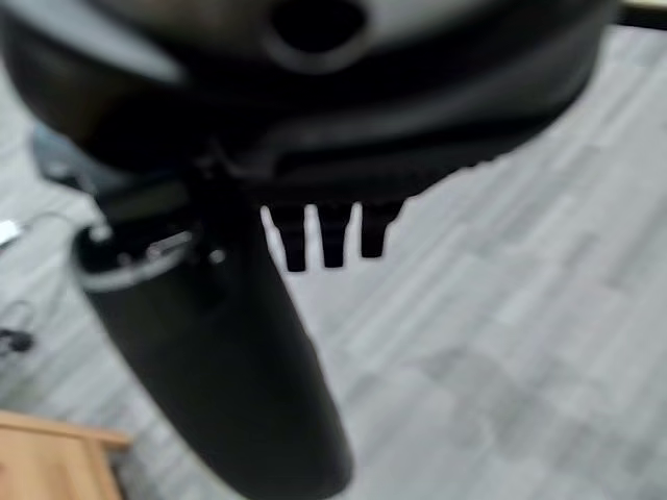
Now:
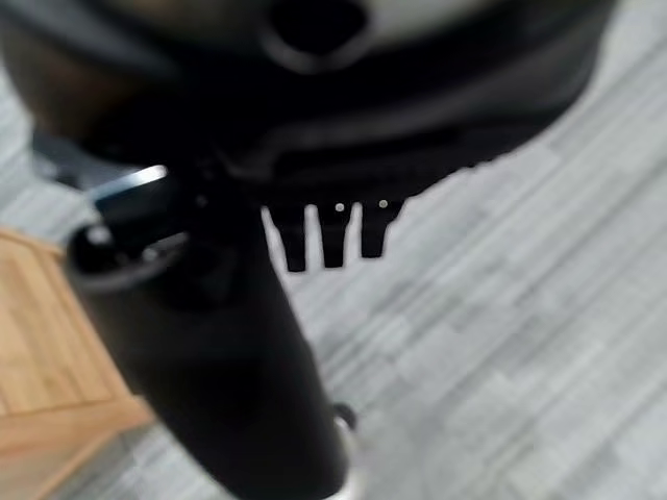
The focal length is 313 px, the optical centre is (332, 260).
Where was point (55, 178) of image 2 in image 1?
on the gripper
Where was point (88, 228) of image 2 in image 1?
on the gripper
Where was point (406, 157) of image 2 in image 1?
on the gripper
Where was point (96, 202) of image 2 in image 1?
on the gripper
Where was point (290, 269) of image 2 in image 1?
on the gripper
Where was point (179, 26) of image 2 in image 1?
on the gripper
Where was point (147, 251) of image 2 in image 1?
on the gripper
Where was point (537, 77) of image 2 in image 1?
on the gripper
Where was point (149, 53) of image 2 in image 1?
on the gripper
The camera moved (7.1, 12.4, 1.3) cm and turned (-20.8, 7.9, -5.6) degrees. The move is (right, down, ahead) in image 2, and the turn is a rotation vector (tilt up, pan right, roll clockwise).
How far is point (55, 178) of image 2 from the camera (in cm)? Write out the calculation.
Match in image 1: it moves with the camera, so can't triangulate
Depth by eye ≈ 6.2 cm
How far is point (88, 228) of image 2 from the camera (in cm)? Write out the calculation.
Match in image 1: it moves with the camera, so can't triangulate
Depth by eye ≈ 7.4 cm
